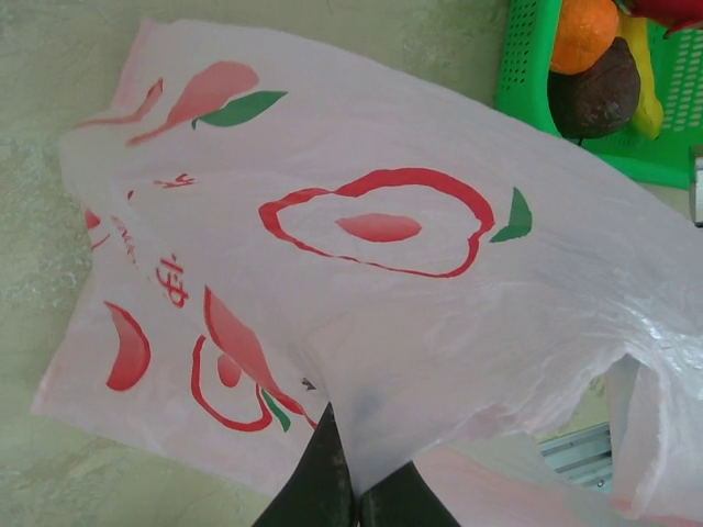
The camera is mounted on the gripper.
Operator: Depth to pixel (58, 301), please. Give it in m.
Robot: 0.32 m
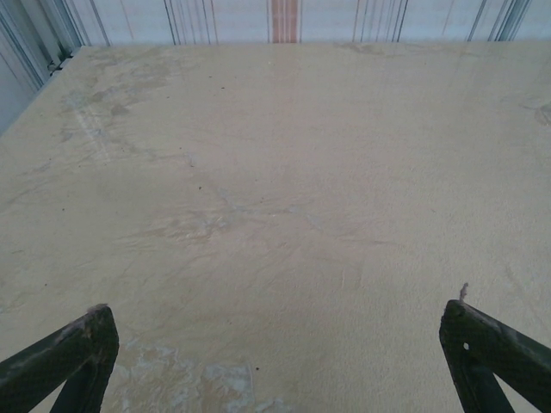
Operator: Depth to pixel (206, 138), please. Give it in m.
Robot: 0.27 m
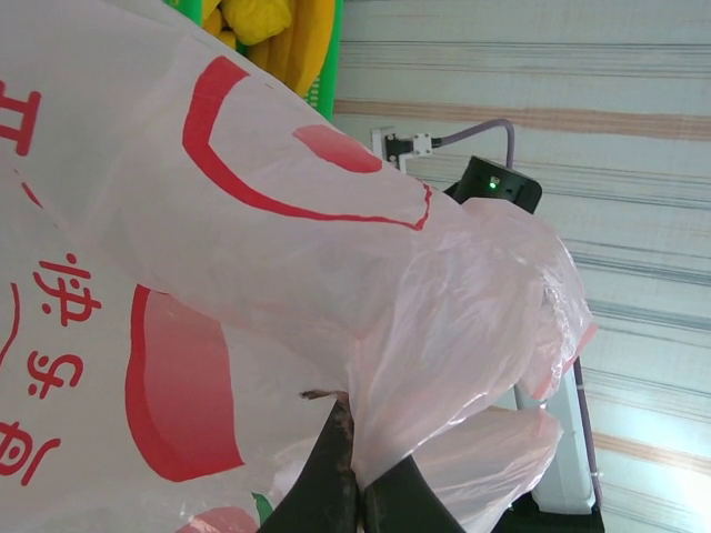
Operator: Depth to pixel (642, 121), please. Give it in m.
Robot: 0.67 m
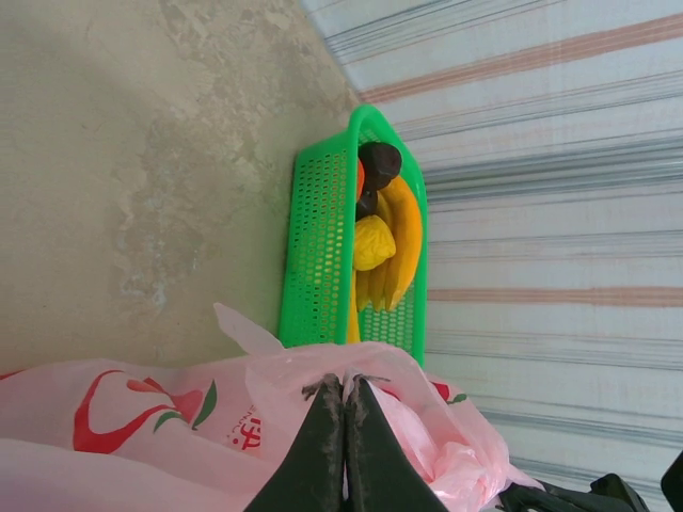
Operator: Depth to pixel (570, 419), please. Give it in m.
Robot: 0.70 m
